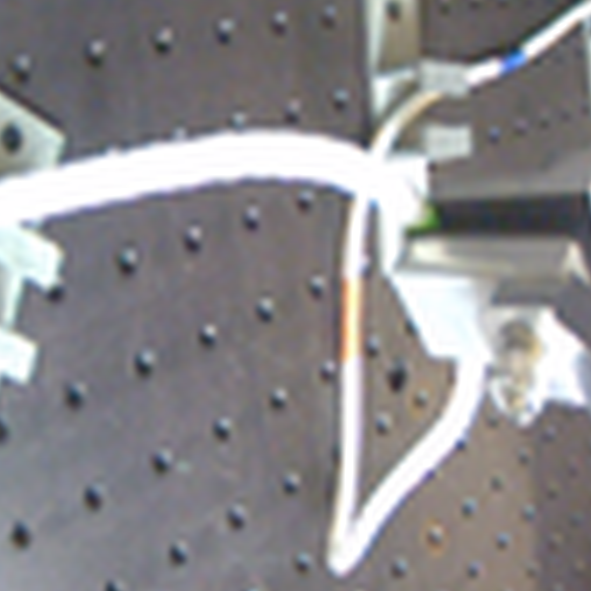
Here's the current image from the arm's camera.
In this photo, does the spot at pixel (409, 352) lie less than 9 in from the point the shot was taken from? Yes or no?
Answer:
no
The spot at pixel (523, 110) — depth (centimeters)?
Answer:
approximately 37.2 cm
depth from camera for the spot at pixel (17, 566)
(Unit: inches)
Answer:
approximately 8.2 in
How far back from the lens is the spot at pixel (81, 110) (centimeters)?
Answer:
approximately 22.1 cm
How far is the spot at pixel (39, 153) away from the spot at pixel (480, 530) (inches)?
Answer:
approximately 9.6 in
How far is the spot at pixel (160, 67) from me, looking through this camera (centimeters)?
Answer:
approximately 23.9 cm
